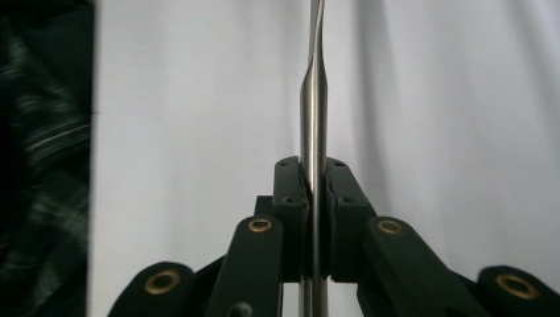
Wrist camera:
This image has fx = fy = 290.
What's the camera's distance to the surface at column 71, row 23?
303 millimetres.
closest to cam between the surface at column 538, row 118 and the surface at column 24, row 148?
The surface at column 538, row 118 is closer to the camera.
between the surface at column 363, row 226 and the surface at column 333, row 116 which is further from camera
The surface at column 333, row 116, by depth.
Check which of the surface at column 400, row 172 and the surface at column 107, row 143 is farther from the camera.
The surface at column 107, row 143 sits farther back.
Let me check the distance from the surface at column 107, row 143 to the surface at column 400, row 172.
Best guess: 164 millimetres.
How much is the distance from the surface at column 333, row 116 to the surface at column 71, row 23?
Just about 319 millimetres.
I need the actual distance from the surface at column 538, row 118 to the surface at column 363, row 226, not the on-screen one.
That's roughly 110 millimetres.
